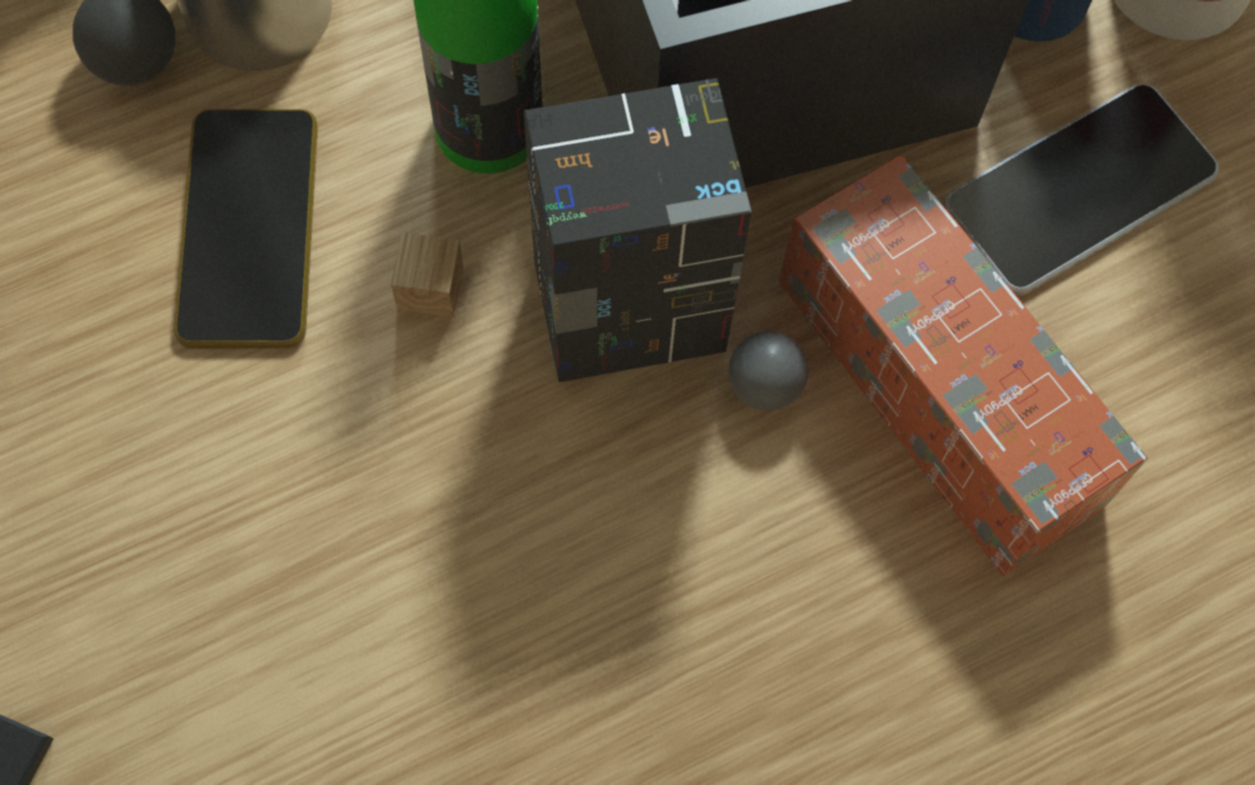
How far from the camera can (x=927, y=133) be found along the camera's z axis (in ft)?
3.325

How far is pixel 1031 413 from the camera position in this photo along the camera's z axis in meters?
0.874

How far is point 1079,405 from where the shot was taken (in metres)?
0.876

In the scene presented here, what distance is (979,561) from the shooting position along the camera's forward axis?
3.044ft

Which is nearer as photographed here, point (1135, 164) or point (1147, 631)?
point (1147, 631)

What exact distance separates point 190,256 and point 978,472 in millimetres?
443

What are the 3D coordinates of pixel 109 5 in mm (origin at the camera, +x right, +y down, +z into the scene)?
(-287, -214, 977)

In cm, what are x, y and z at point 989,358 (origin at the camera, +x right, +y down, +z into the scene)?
(18.2, -1.7, 88.4)

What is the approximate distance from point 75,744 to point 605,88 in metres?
0.464

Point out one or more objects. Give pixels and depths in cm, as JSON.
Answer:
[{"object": "ball", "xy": [768, 371], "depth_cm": 92.1}]

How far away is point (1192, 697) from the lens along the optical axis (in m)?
0.903

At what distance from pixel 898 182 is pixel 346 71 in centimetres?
33.4

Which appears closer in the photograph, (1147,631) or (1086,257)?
(1147,631)

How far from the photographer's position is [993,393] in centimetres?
87.7

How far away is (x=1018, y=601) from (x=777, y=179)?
0.274m

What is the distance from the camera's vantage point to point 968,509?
3.007ft

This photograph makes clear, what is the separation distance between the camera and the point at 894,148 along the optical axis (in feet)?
3.340

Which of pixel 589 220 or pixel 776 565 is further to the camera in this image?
pixel 776 565
